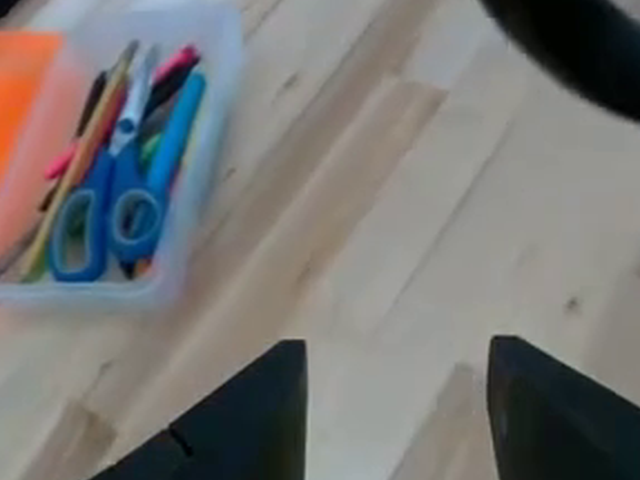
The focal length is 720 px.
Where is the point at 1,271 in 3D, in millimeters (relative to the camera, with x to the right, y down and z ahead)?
(-186, 18, 425)

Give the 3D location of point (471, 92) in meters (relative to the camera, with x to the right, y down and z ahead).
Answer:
(0.089, -0.086, 0.422)

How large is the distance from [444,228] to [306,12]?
211mm

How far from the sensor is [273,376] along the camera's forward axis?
0.297ft

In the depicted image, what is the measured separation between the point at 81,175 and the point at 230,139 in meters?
0.09

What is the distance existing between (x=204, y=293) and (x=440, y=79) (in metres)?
0.19

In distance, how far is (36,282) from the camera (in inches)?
16.20

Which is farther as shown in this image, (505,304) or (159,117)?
(159,117)

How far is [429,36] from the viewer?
0.46 m

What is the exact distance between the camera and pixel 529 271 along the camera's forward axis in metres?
0.35

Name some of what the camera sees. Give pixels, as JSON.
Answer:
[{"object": "clear tray", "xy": [119, 175]}]

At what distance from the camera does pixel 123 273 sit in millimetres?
389

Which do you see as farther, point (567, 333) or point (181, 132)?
point (181, 132)

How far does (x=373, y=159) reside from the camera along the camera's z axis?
41.6cm

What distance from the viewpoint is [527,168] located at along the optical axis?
38.3 centimetres

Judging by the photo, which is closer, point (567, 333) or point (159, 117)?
point (567, 333)

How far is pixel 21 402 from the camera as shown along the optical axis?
1.302 feet

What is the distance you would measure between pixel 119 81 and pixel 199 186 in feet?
0.37
